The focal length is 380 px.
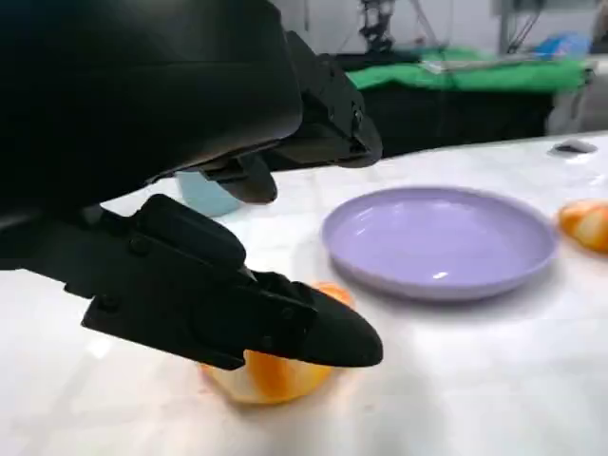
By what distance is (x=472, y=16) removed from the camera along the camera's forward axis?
1.86 meters

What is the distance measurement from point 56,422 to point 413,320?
232 mm

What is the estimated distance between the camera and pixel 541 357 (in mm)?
225

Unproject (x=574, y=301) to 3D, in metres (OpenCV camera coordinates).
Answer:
(0.191, 0.052, 0.267)

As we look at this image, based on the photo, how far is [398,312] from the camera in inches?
10.85

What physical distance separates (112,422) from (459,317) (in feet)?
0.75

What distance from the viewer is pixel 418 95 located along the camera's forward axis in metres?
0.87

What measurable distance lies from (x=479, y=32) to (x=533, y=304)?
6.765 feet

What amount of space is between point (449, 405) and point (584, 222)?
23.0 centimetres

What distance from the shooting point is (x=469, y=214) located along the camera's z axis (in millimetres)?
389

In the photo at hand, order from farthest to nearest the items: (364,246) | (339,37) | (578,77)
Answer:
1. (339,37)
2. (578,77)
3. (364,246)

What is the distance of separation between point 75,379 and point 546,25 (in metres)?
1.87

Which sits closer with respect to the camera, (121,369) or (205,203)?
(121,369)

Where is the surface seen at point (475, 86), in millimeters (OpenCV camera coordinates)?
(387, -333, 865)

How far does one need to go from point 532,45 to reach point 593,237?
1.49 metres

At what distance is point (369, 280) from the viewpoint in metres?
0.28

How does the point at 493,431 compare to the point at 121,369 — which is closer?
the point at 493,431

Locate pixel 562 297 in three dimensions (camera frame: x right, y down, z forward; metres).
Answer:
(0.186, 0.050, 0.272)

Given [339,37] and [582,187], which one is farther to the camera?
[339,37]

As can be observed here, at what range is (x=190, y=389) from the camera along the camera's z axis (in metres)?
0.23

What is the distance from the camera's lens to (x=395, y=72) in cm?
86.8

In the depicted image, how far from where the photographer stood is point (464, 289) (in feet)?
0.83

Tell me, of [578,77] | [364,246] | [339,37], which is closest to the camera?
[364,246]
